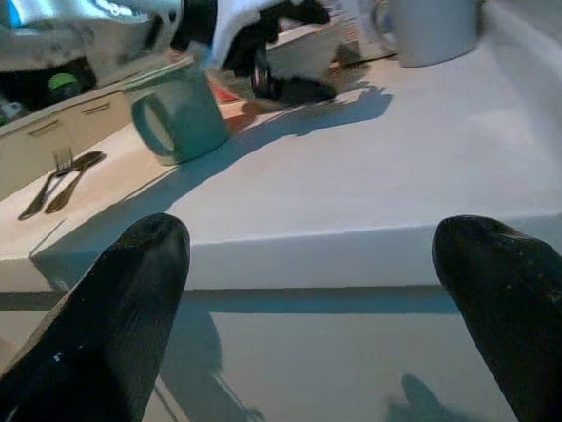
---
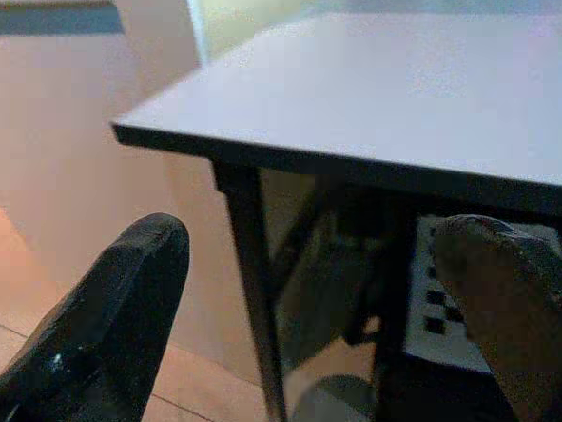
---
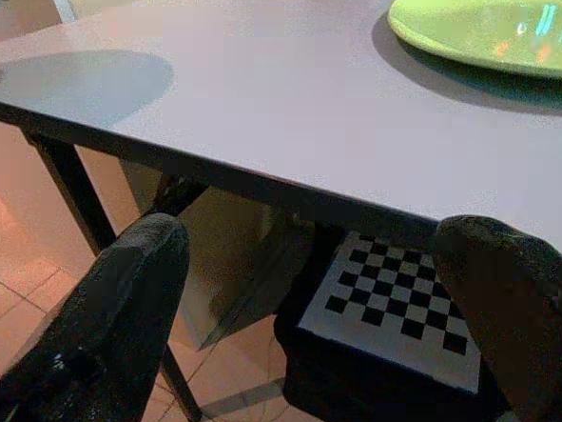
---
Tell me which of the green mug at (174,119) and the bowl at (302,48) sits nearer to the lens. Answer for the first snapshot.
The green mug.
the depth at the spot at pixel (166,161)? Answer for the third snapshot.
0.191 m.
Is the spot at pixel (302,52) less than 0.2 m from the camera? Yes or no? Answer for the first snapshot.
No.
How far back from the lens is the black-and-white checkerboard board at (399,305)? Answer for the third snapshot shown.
0.613 m.
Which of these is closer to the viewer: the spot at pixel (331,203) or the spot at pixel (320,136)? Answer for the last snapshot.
The spot at pixel (331,203).
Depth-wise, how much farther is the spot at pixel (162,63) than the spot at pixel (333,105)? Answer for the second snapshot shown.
0.168 m.
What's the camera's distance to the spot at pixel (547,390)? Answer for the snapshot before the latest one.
0.068 m.
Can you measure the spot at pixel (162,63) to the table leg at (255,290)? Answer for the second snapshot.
0.269 m.
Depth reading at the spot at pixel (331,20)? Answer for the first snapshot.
0.449 m.
